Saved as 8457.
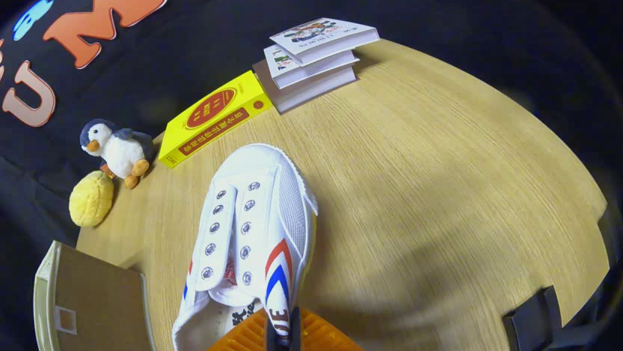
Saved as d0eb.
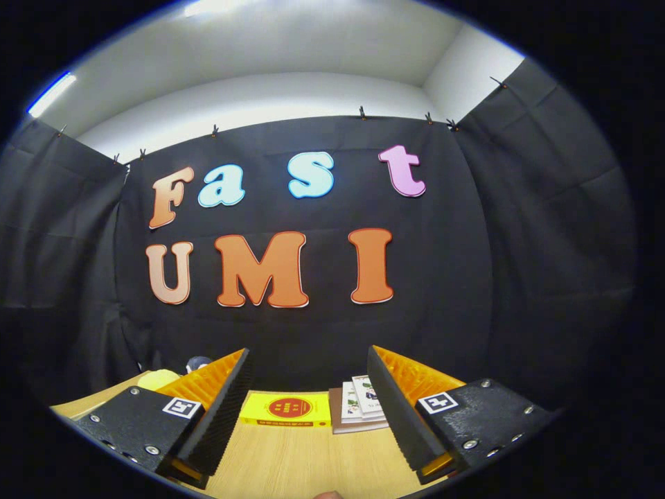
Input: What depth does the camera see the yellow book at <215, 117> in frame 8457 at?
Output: I'd say 0.439 m.
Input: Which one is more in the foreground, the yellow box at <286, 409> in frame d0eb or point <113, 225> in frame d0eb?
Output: The yellow box at <286, 409> in frame d0eb is nearer the lens.
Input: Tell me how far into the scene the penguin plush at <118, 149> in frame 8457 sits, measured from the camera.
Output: It's about 0.464 m away.
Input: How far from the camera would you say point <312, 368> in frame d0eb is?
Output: Estimated at 0.753 m.
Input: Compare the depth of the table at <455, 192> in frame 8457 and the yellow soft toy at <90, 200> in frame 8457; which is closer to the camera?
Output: It's the table.
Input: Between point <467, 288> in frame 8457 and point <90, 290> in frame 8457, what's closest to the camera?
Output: Looks like point <467, 288> in frame 8457.
